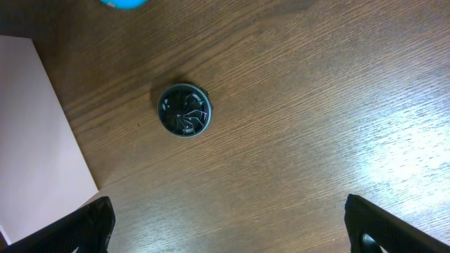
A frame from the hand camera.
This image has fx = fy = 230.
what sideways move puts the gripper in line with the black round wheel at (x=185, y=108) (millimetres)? left 36 millimetres
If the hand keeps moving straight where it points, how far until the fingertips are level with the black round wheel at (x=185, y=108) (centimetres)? 13 centimetres
